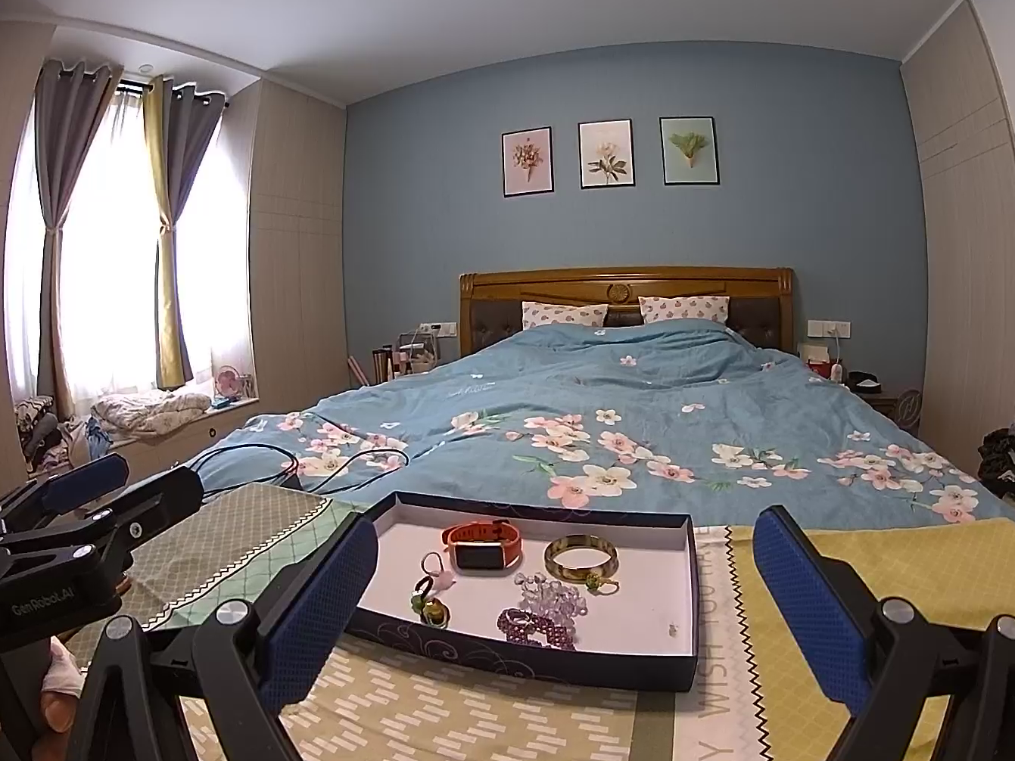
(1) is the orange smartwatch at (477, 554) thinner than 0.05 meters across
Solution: nope
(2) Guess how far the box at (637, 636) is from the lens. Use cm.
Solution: Estimated at 28.5 centimeters.
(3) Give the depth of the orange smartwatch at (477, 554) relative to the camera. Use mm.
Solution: Maybe 368 millimeters.
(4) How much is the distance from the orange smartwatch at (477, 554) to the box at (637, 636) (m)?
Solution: It's about 0.151 meters.
